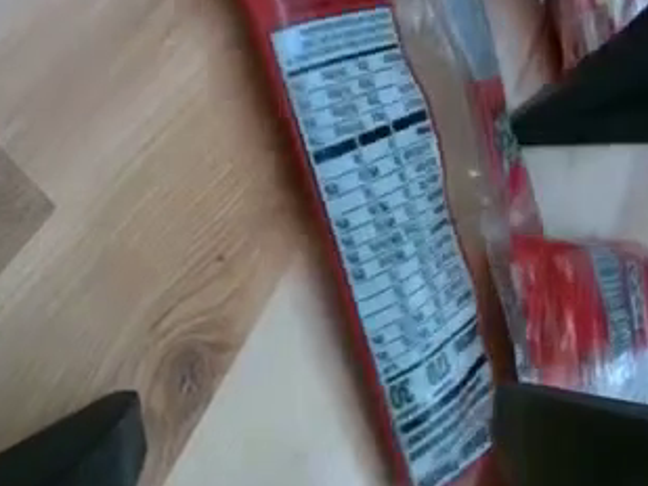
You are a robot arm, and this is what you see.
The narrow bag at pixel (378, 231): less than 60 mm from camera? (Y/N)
N

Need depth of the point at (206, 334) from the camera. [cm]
11.8 cm

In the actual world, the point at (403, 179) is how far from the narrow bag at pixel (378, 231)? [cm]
1.5 cm

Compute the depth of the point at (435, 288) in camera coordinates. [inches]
6.1 in

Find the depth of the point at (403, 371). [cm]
14.5 cm

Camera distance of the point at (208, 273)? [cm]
12.2 cm

